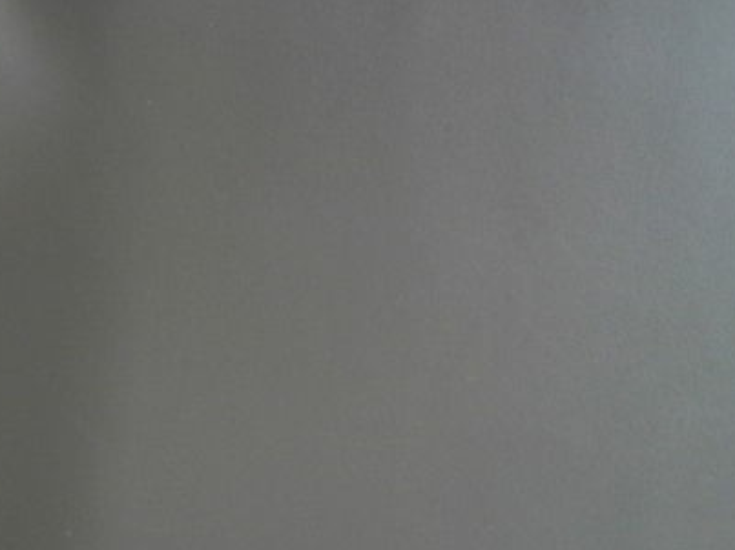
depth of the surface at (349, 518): 0.37m
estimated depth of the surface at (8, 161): 0.34m
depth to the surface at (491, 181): 0.36m
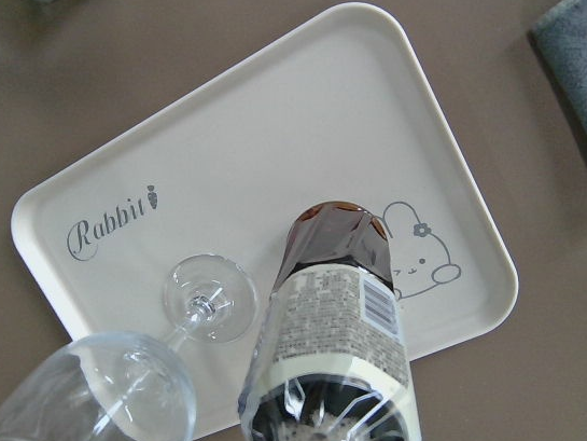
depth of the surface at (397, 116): 0.31m
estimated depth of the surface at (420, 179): 0.32m
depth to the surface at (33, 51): 0.34m
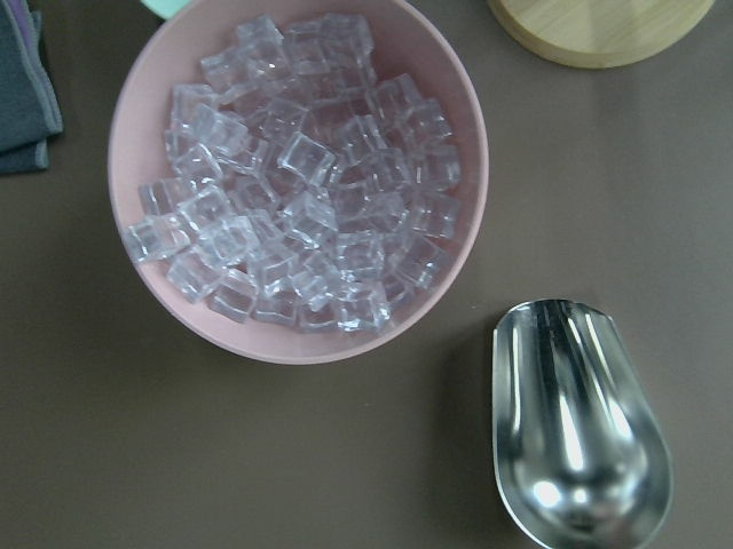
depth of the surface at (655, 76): 0.34m
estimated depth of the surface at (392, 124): 0.32m
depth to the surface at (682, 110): 0.34m
